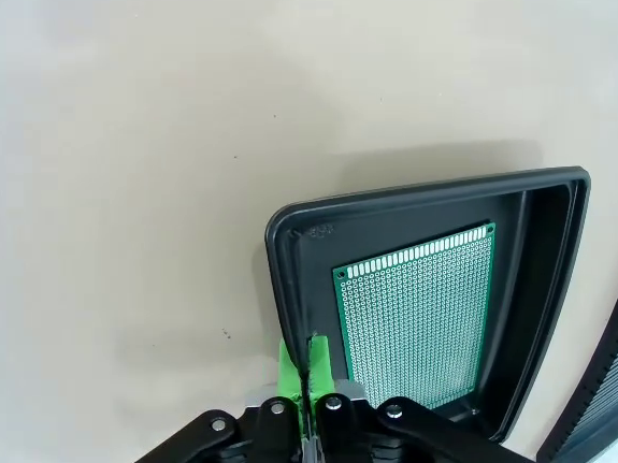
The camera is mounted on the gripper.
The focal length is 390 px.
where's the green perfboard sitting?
It's lying inside the black tray.
Camera-to-tray wall at pixel column 295, row 264 range? Use mm. Leave out the unit.
114
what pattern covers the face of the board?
a grid of small holes
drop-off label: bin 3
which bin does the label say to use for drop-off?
bin 3
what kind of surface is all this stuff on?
a plain, light-coloured flat surface
